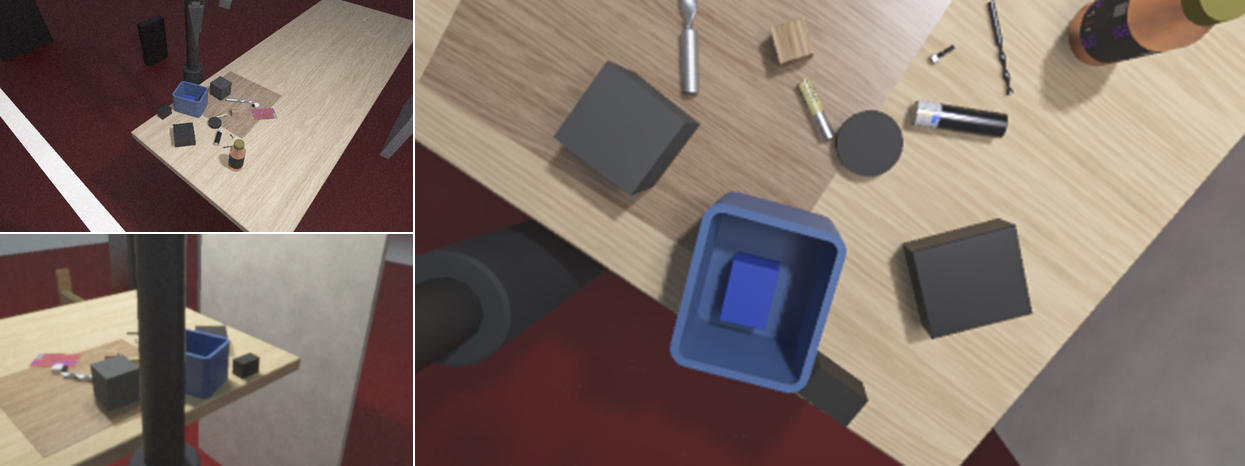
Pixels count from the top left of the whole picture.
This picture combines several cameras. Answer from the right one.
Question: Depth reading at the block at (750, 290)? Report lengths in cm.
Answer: 37.0 cm

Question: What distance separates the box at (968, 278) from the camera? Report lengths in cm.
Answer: 38.3 cm

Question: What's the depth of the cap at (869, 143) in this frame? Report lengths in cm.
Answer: 38.0 cm

